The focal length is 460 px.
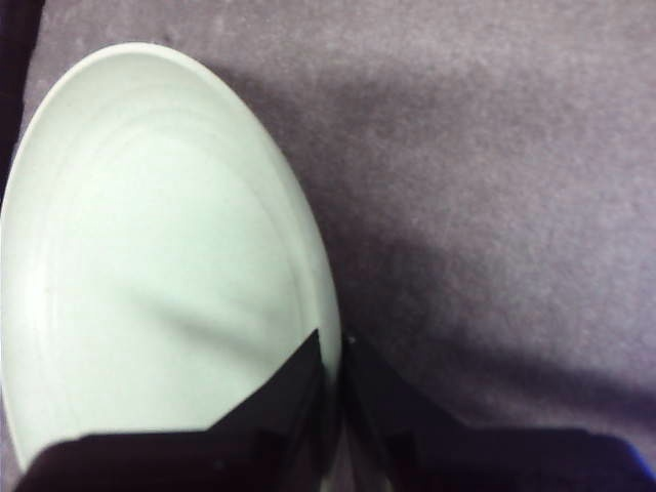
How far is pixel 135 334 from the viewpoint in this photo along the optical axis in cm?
19.6

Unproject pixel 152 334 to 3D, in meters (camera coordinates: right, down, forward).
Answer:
(-0.075, 0.036, 0.191)

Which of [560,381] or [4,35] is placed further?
[4,35]

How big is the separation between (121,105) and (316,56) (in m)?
0.08

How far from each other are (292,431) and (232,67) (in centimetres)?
15.6

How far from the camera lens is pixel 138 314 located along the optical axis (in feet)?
0.64

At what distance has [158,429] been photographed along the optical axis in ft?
0.61

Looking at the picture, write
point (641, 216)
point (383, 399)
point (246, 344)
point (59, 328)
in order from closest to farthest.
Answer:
1. point (383, 399)
2. point (641, 216)
3. point (246, 344)
4. point (59, 328)

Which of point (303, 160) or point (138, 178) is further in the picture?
point (138, 178)

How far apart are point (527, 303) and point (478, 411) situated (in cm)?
3.5

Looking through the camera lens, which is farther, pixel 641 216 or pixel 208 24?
pixel 208 24

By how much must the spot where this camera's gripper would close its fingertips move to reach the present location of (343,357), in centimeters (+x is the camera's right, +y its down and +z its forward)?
(0.2, 0.0, -2.2)

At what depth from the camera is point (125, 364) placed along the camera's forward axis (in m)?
0.20

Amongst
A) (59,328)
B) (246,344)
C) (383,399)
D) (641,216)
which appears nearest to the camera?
(383,399)

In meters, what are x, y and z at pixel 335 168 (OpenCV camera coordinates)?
(0.000, -0.027, 0.163)

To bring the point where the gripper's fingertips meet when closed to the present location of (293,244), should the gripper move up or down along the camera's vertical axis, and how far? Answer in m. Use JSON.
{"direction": "up", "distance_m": 0.028}

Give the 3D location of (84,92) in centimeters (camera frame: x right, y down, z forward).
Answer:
(-9.6, -5.9, 17.9)

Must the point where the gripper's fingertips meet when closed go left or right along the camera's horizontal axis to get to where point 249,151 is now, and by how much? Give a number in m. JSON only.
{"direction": "left", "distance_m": 0.028}

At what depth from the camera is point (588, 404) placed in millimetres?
125

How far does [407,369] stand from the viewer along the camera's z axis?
0.15m

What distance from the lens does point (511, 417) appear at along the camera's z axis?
133 mm

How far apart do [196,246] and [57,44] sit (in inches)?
6.29

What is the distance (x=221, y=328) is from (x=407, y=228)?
3.07 inches

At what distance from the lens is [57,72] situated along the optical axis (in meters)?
0.25

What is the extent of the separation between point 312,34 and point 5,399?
20.4 cm

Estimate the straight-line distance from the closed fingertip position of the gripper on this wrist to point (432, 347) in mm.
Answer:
32

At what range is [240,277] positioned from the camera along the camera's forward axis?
167mm
